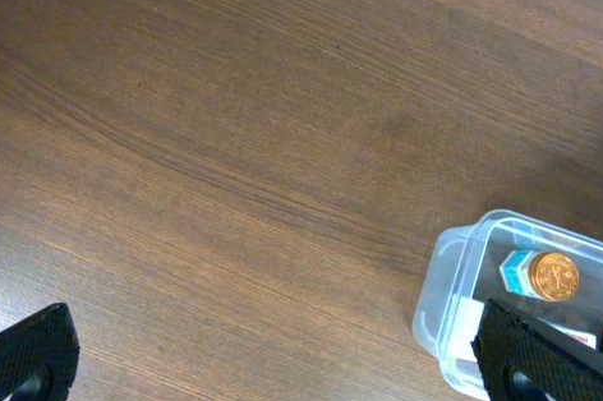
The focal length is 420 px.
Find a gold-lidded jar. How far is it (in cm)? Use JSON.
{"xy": [553, 270], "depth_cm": 34.0}
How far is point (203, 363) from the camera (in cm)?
37.3
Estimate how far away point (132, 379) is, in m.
0.368
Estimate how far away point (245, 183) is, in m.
0.397
